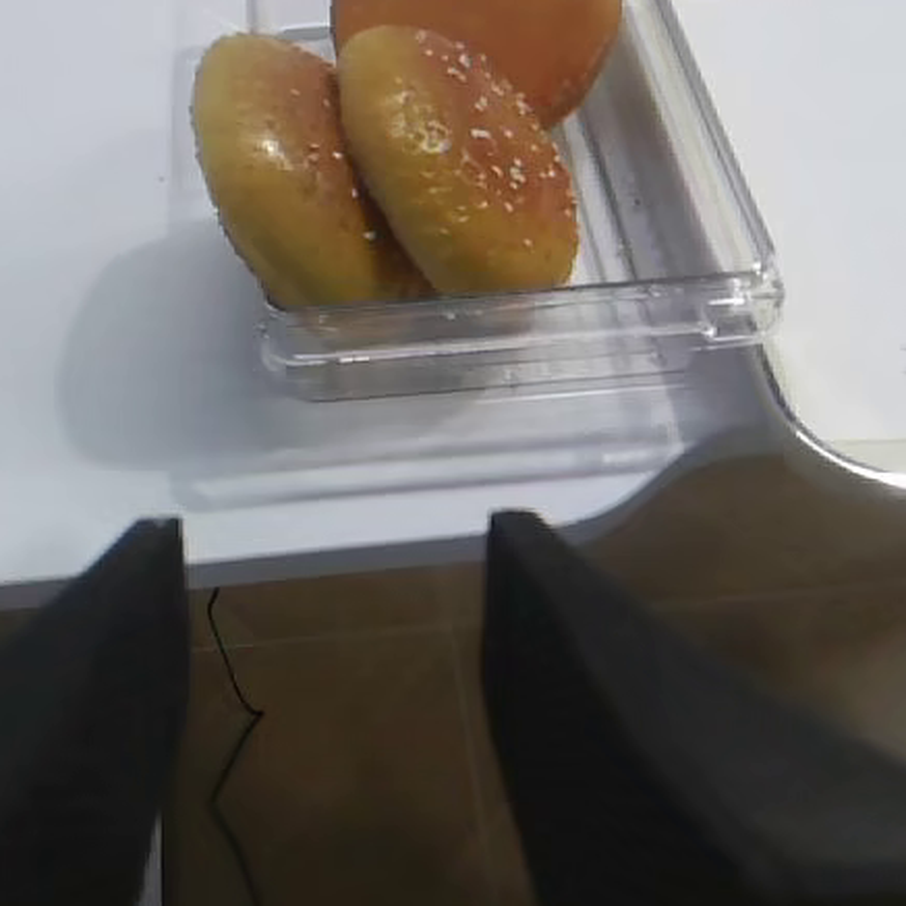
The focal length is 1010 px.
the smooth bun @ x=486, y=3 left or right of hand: Right
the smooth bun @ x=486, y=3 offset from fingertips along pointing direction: 25.8 centimeters
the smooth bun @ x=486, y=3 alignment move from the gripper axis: Right 5.6 centimeters, up 6.6 centimeters
